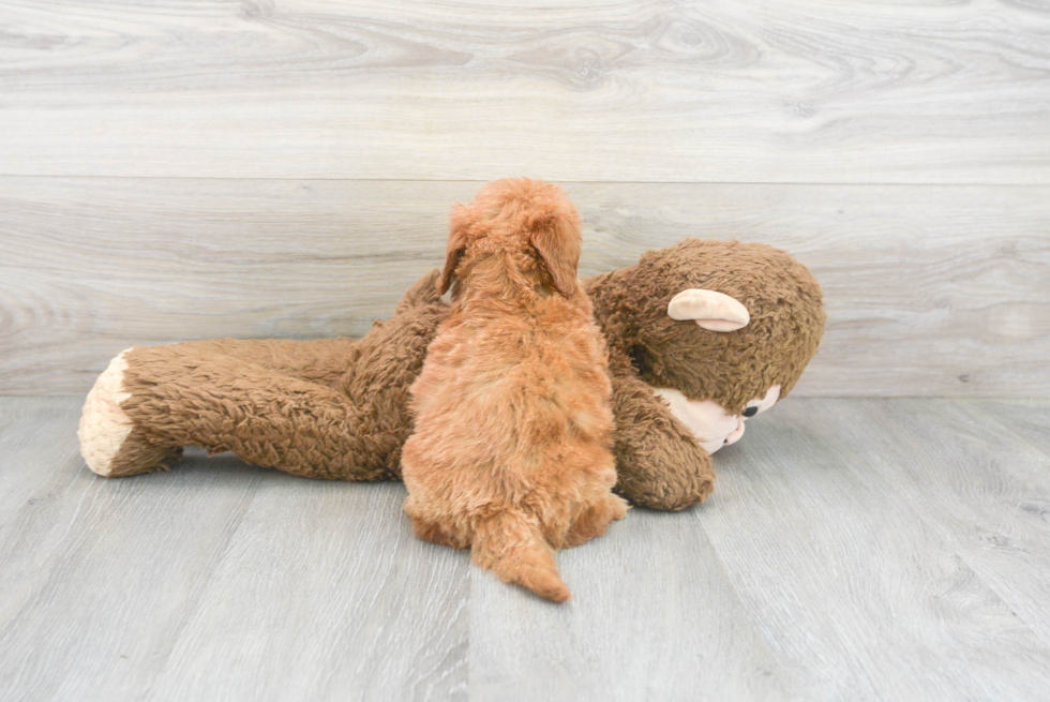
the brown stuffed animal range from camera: 95.4 cm
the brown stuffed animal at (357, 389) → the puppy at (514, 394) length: 17.8 cm
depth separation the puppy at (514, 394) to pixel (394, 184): 24.6 cm
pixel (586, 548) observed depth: 86.3 cm
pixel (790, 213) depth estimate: 111.0 cm
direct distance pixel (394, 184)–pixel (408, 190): 1.4 cm
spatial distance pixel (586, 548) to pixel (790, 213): 42.7 cm
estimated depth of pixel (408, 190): 108.1 cm
